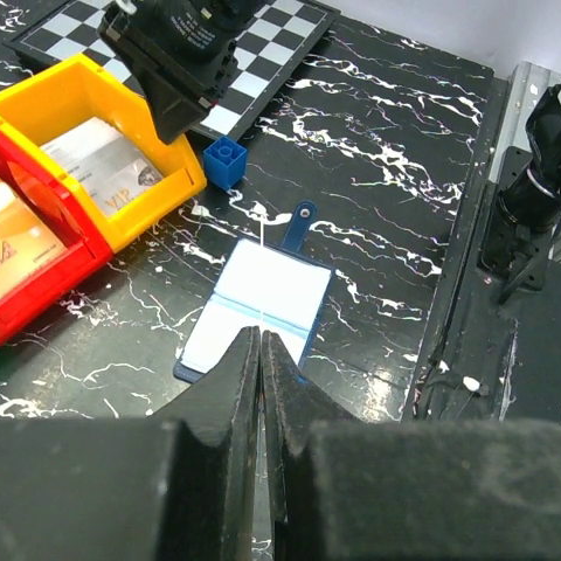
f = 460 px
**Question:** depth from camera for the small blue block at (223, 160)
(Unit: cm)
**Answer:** 47 centimetres.

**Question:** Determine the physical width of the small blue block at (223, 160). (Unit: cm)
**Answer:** 5 centimetres.

